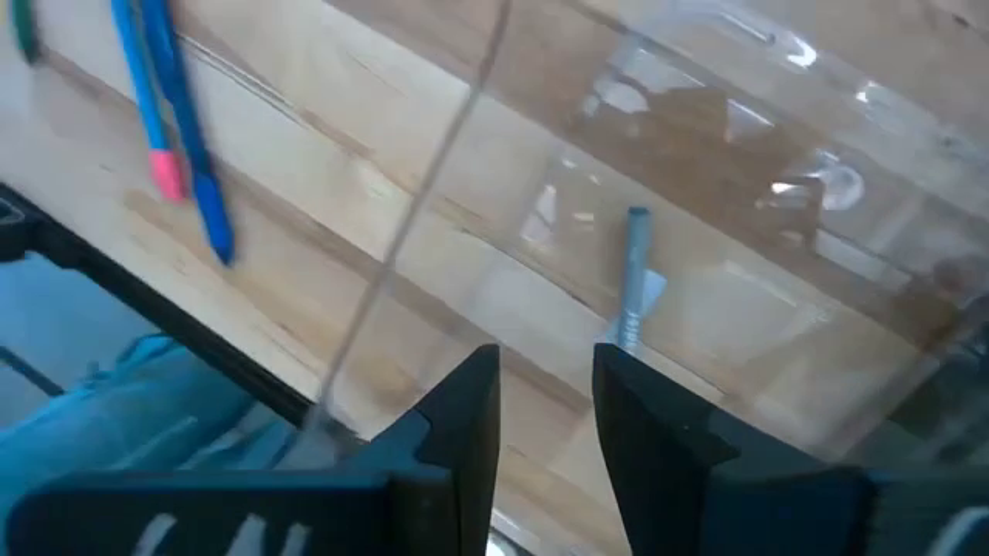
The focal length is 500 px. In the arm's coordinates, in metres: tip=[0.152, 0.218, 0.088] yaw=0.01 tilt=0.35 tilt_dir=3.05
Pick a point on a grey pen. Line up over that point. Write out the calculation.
Grey pen: pixel (640, 216)
Spot straight below the gripper: (617, 252)
Offset right in the picture ≈ 0.008 m
Offset up in the picture ≈ 0.015 m
Picture right, in the arm's axes = (cos(yaw), sin(yaw)) = (cos(0.01), sin(0.01)) = (1.000, 0.010)
Picture up, in the arm's axes = (-sin(yaw), cos(yaw)) = (-0.010, 1.000)
Move = offset right × picture right + offset up × picture up = 0.008 × (1.000, 0.010) + 0.015 × (-0.010, 1.000) = (0.008, 0.015) m
Goal = tip + move = (0.152, 0.218) + (0.008, 0.015) = (0.160, 0.233) m
Length of the move = √(0.008² + 0.015²) = 0.017 m
Already lined up (within 0.02 m)? 0.017 < 0.02, so yes
